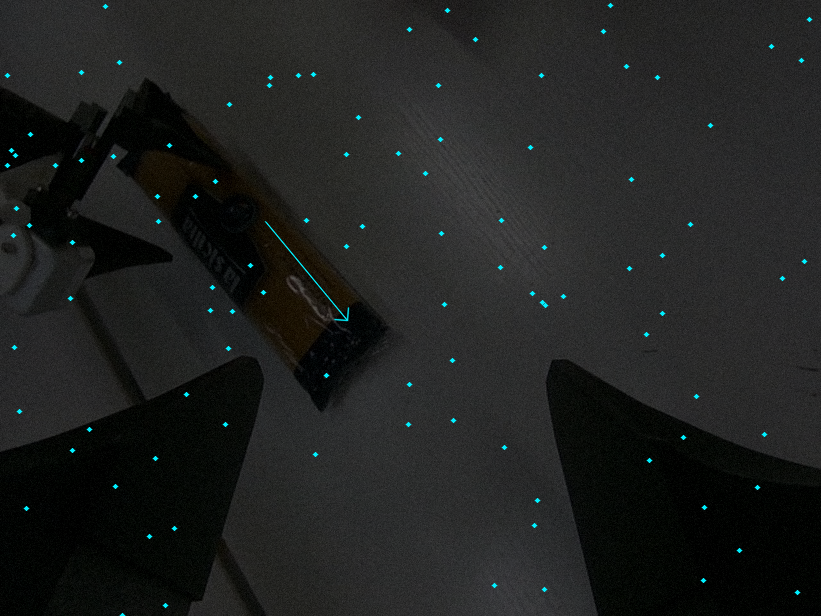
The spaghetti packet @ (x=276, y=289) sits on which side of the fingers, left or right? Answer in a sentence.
Relative to my fingers, the spaghetti packet @ (x=276, y=289) is on my left.
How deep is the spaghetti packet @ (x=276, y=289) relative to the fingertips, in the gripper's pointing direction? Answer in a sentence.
Ignoring sideways offset, the spaghetti packet @ (x=276, y=289) is ahead of the fingertips along the gripper's axis by 158 millimetres.
